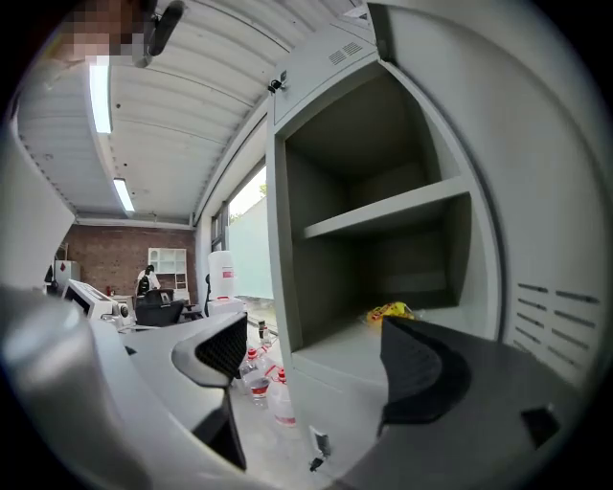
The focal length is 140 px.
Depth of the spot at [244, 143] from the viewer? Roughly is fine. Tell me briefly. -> Estimated at 5 feet.
